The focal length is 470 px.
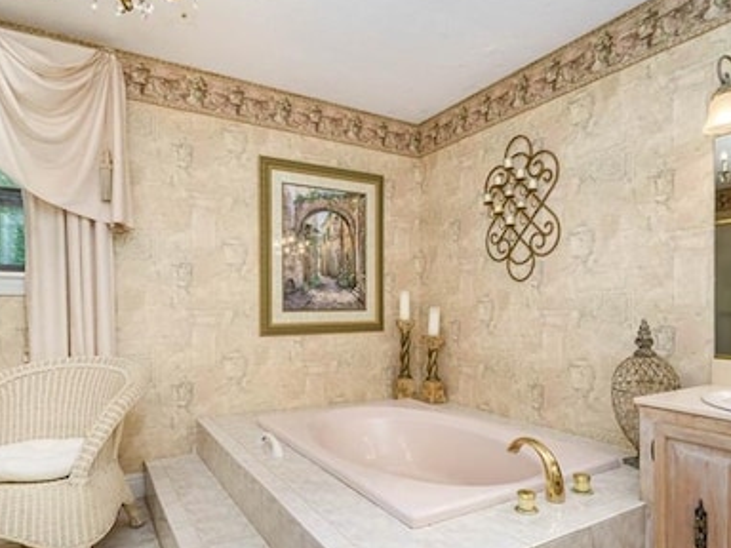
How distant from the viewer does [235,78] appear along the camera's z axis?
10.2 ft

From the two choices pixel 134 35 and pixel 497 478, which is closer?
pixel 497 478

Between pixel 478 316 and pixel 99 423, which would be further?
pixel 478 316

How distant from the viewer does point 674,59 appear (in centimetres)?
209

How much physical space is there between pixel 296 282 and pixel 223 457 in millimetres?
1263

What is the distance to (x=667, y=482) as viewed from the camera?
1.50 meters

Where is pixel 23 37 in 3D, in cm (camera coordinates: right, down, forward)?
(-166, -114, 255)

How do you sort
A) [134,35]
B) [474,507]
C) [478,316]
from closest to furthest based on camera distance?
[474,507] < [134,35] < [478,316]

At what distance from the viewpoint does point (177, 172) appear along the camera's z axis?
2.93 meters

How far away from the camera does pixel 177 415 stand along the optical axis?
283 cm

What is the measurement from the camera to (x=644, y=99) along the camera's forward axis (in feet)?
7.22

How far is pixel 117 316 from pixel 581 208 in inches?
102

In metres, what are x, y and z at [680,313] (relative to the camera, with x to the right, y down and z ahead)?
(1.40, 0.18, 1.98)

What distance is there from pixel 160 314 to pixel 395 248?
1.68m

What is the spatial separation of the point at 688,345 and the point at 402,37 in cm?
204

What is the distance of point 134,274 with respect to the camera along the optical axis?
2779 millimetres

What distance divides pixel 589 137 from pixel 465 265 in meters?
1.14

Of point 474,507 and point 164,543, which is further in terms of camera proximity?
point 164,543

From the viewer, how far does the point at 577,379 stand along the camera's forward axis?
240 centimetres

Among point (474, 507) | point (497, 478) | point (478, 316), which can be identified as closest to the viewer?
point (474, 507)

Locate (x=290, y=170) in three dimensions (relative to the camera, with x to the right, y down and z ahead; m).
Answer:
(-0.48, -0.67, 3.25)

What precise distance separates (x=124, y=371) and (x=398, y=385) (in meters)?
1.79

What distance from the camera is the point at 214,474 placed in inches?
98.4
